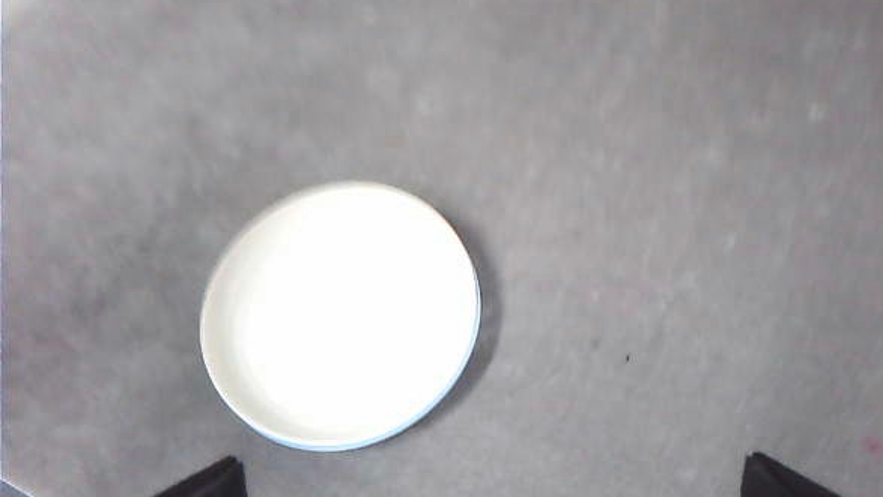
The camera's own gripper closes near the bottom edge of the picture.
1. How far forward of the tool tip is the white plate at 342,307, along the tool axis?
373 millimetres.
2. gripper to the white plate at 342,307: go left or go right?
Left.
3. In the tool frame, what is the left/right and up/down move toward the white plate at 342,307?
Left by 114 millimetres; down by 108 millimetres.
